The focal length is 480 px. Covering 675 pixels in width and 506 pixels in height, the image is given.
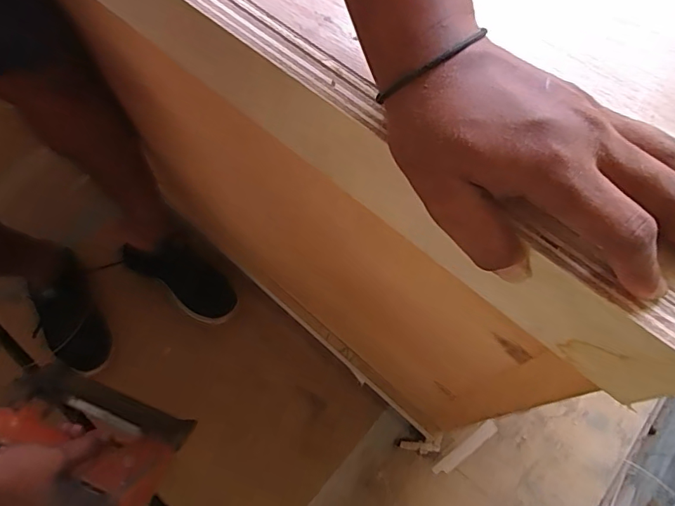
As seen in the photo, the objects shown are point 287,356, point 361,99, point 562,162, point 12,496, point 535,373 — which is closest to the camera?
point 562,162

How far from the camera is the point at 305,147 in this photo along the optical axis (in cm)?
31.0

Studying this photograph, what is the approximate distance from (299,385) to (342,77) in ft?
2.293

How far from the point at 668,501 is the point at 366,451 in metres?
0.464

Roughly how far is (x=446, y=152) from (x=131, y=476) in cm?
44.4

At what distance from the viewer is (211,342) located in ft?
2.981

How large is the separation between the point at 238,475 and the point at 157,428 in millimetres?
298

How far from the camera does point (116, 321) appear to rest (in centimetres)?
89.1

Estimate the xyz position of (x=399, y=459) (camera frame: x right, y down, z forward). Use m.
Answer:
(0.105, 0.347, 0.810)

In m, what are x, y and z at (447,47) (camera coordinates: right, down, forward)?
(0.046, -0.085, 0.200)

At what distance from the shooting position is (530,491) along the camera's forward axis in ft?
2.633

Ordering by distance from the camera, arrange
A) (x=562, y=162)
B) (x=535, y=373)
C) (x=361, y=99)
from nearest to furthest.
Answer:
(x=562, y=162) < (x=361, y=99) < (x=535, y=373)

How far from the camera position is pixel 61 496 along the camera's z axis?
0.440m

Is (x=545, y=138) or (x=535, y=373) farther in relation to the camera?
(x=535, y=373)

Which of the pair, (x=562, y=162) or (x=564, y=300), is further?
(x=564, y=300)

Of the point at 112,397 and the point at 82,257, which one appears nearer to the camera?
the point at 112,397

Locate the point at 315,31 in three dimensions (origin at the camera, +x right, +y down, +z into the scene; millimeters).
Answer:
(-12, -124, 270)

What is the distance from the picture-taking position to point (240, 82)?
31.0 cm

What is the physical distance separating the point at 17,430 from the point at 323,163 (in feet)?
1.431

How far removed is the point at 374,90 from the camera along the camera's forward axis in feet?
0.832

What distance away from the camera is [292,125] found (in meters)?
0.300

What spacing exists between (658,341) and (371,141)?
15.8 cm

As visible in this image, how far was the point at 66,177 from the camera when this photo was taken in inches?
38.01
